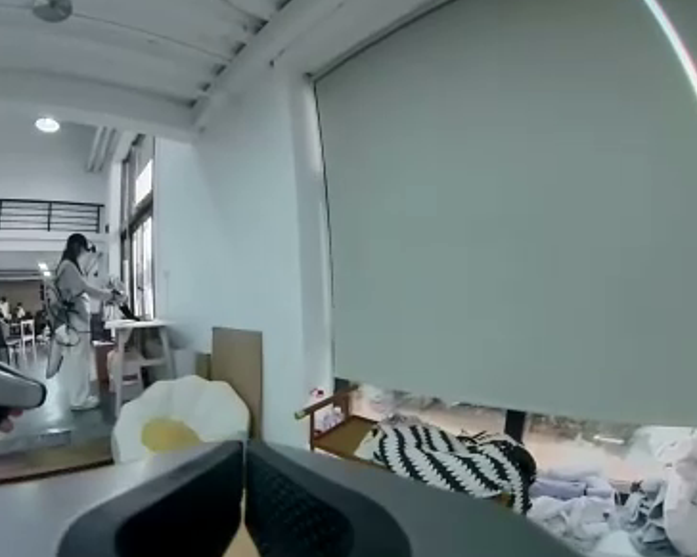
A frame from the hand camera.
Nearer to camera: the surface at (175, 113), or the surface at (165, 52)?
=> the surface at (165, 52)
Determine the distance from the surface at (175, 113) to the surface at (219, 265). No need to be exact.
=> approx. 5 feet
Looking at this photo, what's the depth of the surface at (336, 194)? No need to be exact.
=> approx. 5 feet
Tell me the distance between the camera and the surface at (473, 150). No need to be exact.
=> approx. 4 feet
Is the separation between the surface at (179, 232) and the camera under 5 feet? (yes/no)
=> no
